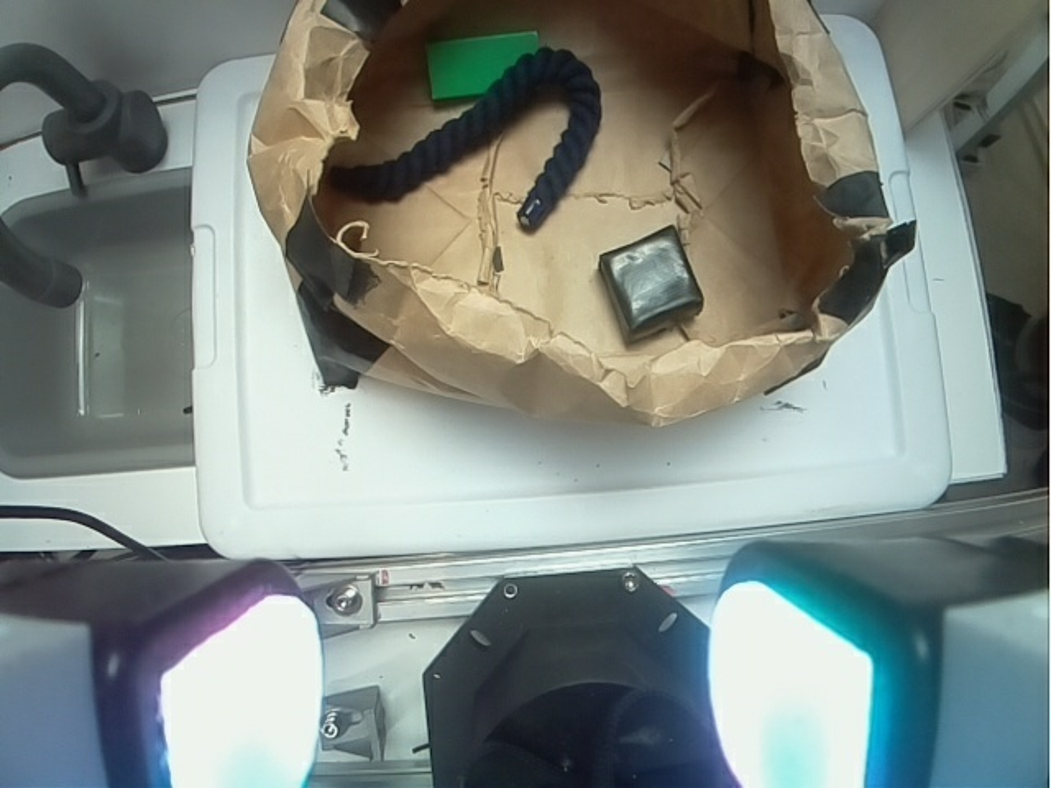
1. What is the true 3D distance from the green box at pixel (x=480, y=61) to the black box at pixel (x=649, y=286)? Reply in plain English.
They're about 0.157 m apart.
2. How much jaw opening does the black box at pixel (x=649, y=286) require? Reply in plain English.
It's about 0.043 m across.
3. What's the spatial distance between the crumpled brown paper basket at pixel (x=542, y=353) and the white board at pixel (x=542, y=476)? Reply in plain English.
0.129 m or so.
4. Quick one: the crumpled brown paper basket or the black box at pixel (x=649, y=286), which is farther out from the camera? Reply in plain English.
That's the black box.
